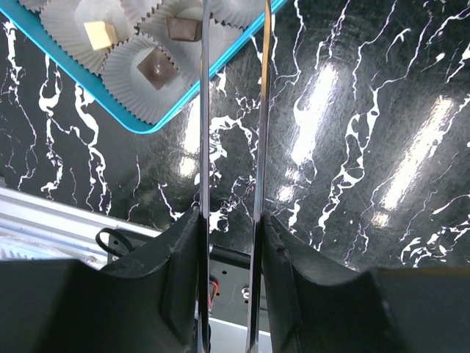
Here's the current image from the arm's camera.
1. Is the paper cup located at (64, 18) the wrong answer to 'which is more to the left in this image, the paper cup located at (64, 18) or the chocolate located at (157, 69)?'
no
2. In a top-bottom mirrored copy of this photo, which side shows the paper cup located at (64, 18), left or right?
left
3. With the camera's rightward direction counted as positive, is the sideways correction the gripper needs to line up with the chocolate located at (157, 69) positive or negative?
negative
